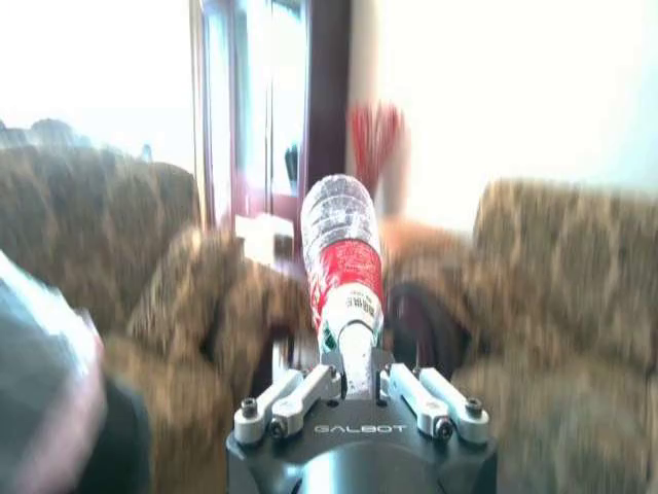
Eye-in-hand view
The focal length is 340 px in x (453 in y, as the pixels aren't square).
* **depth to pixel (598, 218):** 843 mm
